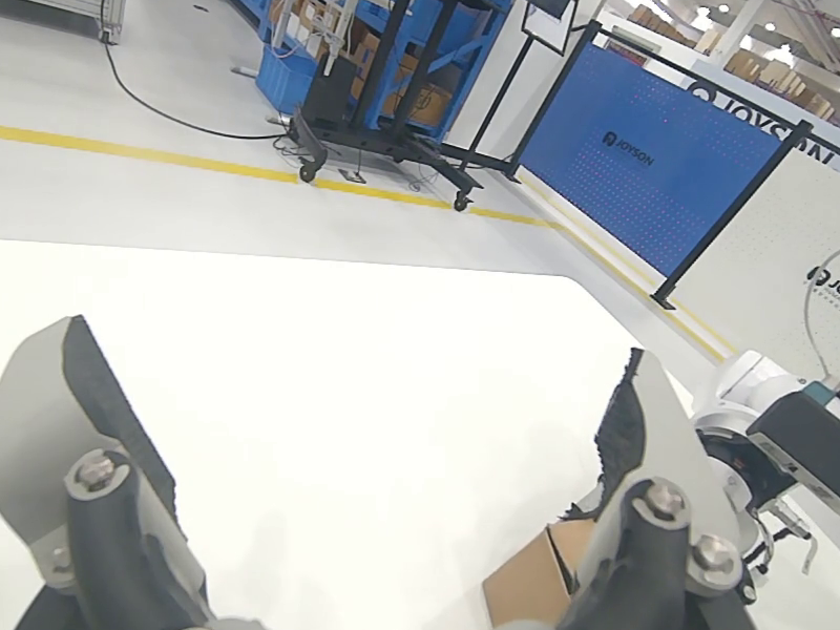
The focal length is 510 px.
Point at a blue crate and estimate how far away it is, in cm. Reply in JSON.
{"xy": [282, 78], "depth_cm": 278.6}
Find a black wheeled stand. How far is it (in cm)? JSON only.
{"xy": [320, 124], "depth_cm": 240.5}
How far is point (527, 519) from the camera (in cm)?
38.9
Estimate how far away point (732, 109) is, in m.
2.903
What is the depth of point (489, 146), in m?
3.714
